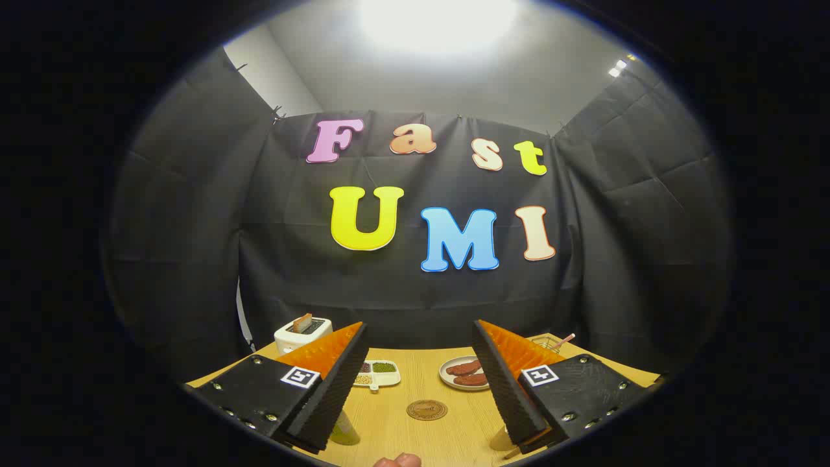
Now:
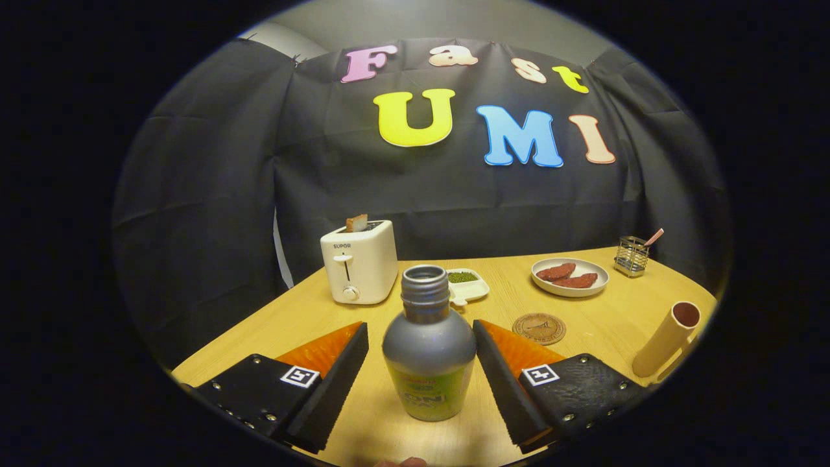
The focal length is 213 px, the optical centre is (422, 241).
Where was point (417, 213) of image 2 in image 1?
[357, 310]
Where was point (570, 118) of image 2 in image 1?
[517, 211]
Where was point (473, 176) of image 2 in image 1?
[409, 280]
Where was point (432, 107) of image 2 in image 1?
[380, 208]
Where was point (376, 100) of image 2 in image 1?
[332, 193]
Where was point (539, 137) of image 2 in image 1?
[478, 240]
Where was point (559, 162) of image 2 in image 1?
[494, 264]
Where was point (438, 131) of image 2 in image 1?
[382, 237]
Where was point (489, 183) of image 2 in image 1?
[423, 287]
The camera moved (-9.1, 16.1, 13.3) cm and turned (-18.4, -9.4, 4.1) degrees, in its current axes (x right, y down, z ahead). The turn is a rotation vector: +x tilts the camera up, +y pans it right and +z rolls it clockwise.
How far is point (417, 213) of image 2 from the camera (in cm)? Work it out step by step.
Match in image 1: (357, 310)
Lens distortion: too large to triangulate
Depth by eye: about 71.2 cm
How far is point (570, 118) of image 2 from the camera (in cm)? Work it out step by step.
Match in image 1: (517, 211)
Lens distortion: too large to triangulate
Depth by eye: about 59.4 cm
